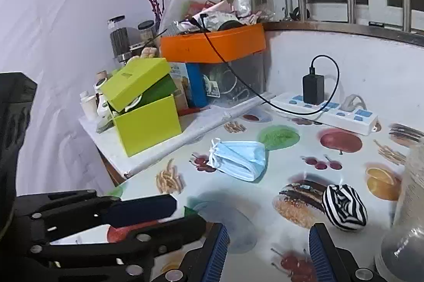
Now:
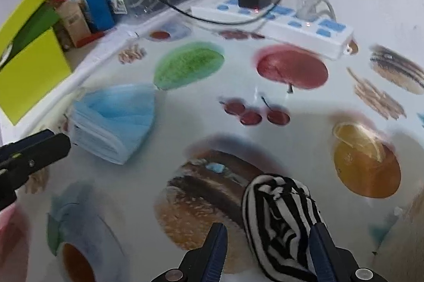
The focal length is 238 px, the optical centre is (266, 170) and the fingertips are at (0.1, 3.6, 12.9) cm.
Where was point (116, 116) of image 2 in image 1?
[248, 156]
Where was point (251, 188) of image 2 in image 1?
[328, 188]
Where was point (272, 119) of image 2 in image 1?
[332, 167]
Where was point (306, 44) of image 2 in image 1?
[348, 126]
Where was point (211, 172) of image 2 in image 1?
[302, 189]
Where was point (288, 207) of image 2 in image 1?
[347, 191]
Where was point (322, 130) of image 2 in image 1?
[360, 171]
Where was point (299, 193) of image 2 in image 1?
[351, 188]
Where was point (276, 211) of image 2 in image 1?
[341, 194]
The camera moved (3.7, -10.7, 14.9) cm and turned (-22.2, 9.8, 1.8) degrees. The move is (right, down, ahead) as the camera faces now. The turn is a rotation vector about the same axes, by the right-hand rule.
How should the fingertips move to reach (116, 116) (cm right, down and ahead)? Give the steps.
In image 1: (248, 156)
Lens distortion: too large to triangulate
Depth ≈ 17.4 cm
Right of the camera ≈ -13.1 cm
Down from the camera ≈ -4.7 cm
Offset = (right, down, depth) - fingertips = (-13.1, -4.7, 17.4) - (0.1, 3.6, 12.9) = (-13.2, -8.3, 4.5) cm
Is that point where the fingertips would close? no
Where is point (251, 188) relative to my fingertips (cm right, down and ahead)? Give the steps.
In image 1: (328, 188)
Lens distortion: small
With the camera's turn undone = (328, 188) rotated by (22.2, -9.8, -1.8) degrees = (286, 93)
Disparity in y = 93 - 188 = -95 px
Pixels from centre = 93 - 170 = -77 px
Depth = (focal length · move down - pixels from centre · move ahead) / disparity = (238 · (-10.7) - (-77) · 14.9) / (-95) = (-2546.6 - (-1147.3)) / (-95) = -1399.3 / (-95) = 14.7 cm
Right of the camera = (x - centre x) · depth / focal length = (251 - 266) · 14.7 / 238 = -0.9 cm
Down from the camera = (y - centre y) · depth / focal length = (188 - 170) · 14.7 / 238 = 1.1 cm
Offset = (right, down, depth) - fingertips = (-0.9, 1.1, 14.7) - (0.1, 3.6, 12.9) = (-1.0, -2.5, 1.8) cm
Is that point where the fingertips would close? no
